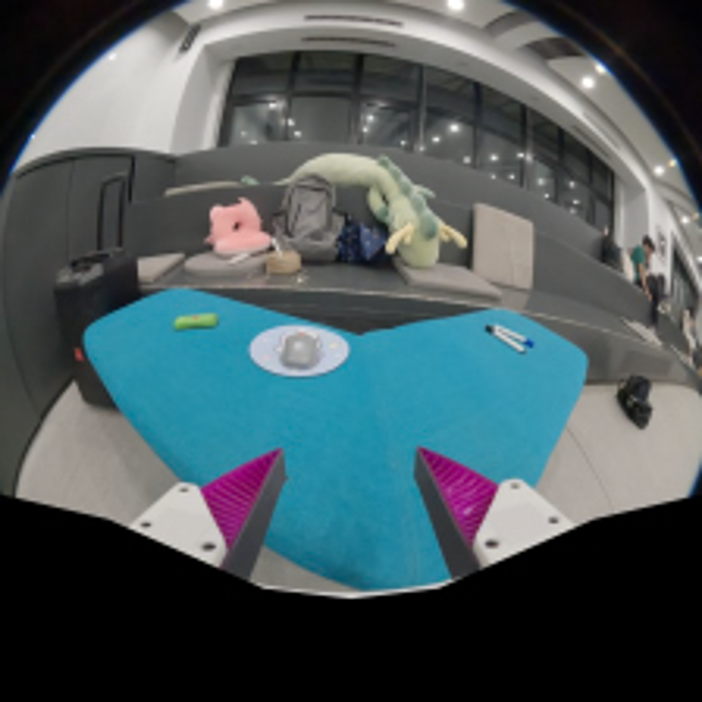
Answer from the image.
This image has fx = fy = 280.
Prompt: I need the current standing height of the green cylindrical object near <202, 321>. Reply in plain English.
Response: It's 25 mm tall.

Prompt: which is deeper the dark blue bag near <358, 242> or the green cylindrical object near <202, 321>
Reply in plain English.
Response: The dark blue bag is deeper.

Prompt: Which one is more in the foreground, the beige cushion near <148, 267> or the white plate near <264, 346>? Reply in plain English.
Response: It's the white plate.

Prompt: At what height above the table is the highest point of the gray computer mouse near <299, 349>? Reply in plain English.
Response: It reaches 42 mm.

